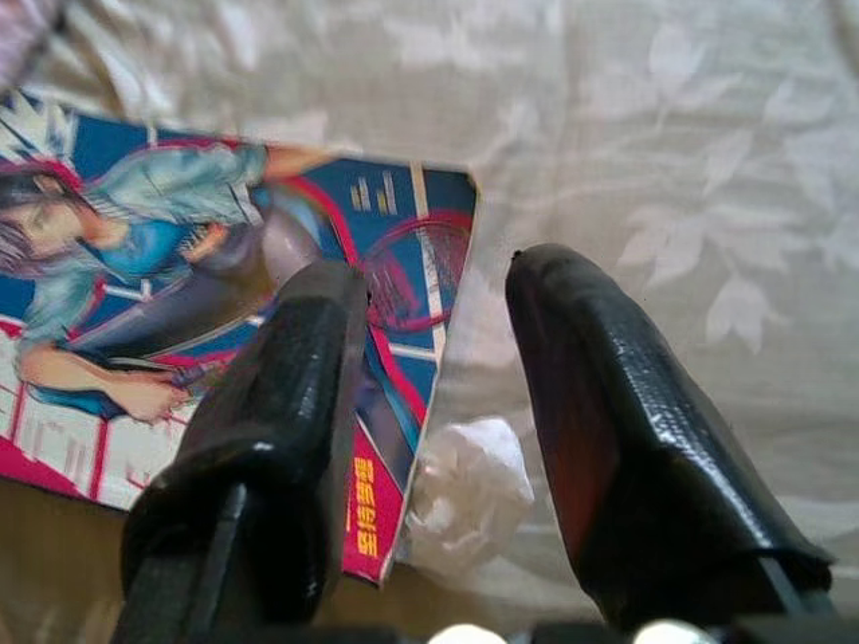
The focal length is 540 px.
<question>In the real world, how wide is the crumpled white paper scrap? Round it.</question>
<answer>0.04 m</answer>
